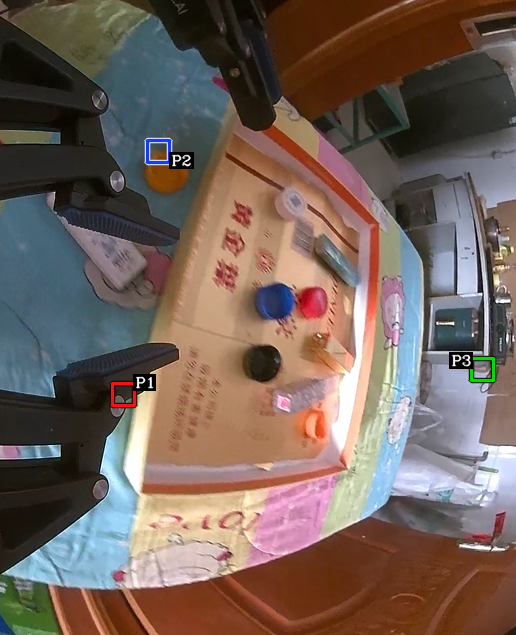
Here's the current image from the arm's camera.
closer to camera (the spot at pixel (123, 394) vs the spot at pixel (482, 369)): spot at pixel (123, 394)
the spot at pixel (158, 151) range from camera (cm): 17.7
